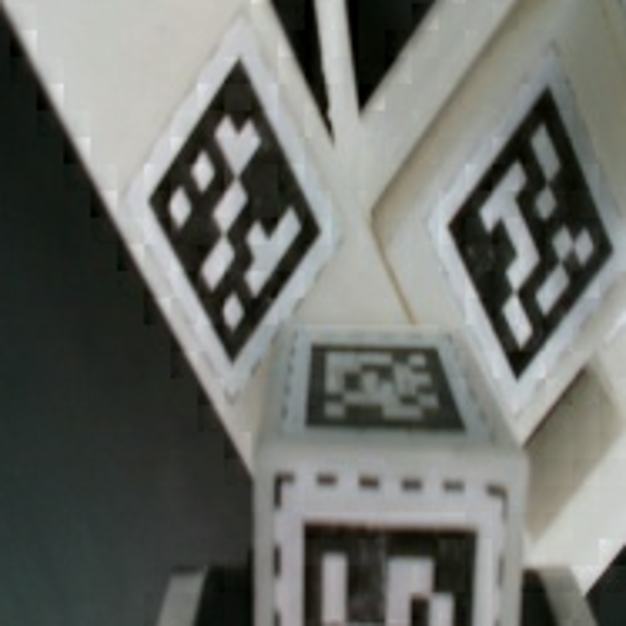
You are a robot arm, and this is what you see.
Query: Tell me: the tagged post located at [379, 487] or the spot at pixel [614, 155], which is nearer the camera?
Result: the tagged post located at [379, 487]
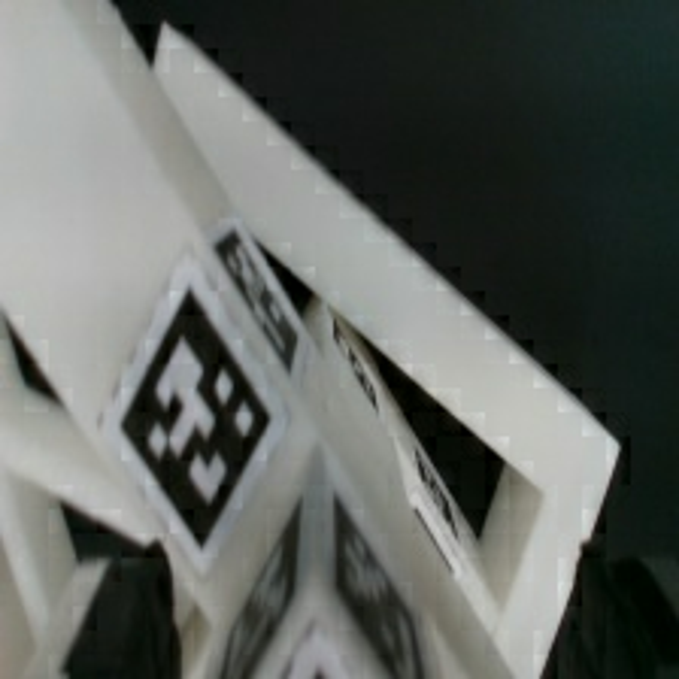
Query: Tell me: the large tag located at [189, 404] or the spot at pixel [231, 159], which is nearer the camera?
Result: the large tag located at [189, 404]
